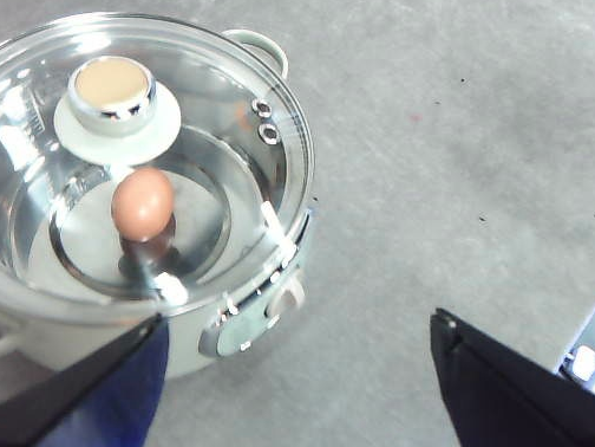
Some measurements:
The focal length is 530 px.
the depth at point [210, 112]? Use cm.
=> Approx. 43.5 centimetres
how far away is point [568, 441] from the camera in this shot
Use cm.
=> Approx. 7.8 centimetres
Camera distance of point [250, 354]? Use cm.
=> Approx. 42.6 centimetres
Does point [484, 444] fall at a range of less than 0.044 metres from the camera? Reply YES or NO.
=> NO
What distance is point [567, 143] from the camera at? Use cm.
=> Approx. 58.3 centimetres
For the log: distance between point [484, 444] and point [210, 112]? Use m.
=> Approx. 0.372 metres
